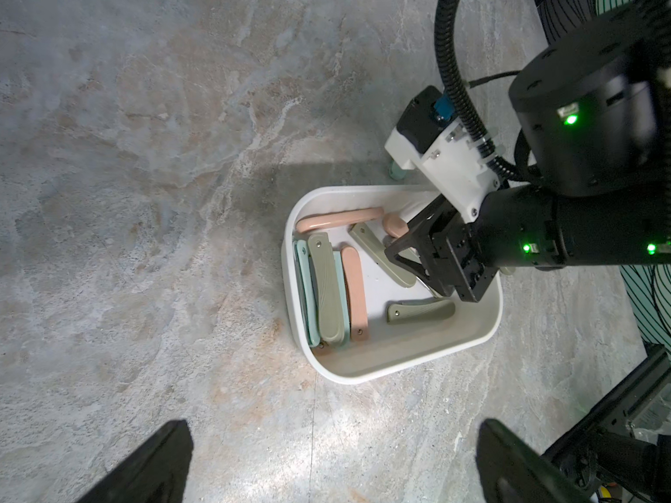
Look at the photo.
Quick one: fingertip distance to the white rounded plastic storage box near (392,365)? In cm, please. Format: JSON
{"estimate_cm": 17.8}
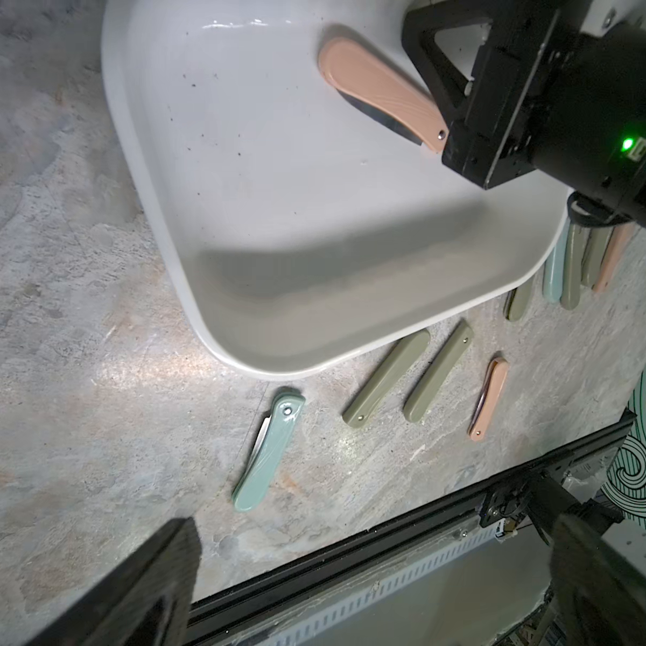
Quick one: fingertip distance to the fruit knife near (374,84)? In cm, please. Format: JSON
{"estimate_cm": 20.7}
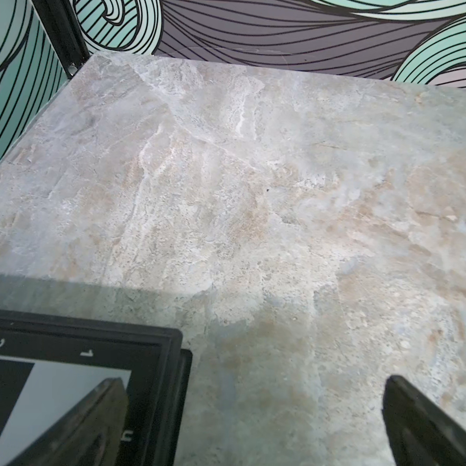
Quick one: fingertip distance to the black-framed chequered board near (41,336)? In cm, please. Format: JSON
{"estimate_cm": 9.4}
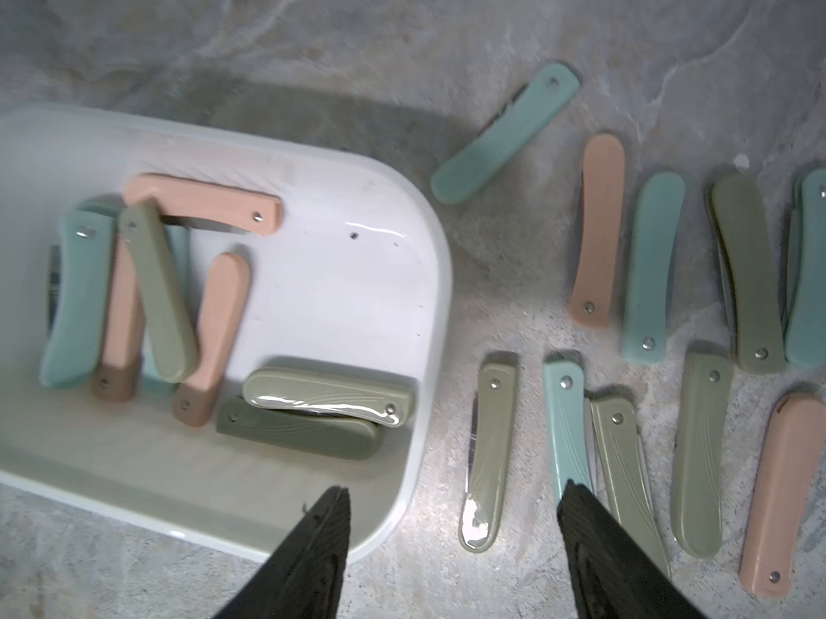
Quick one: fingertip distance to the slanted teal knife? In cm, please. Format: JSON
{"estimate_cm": 17.8}
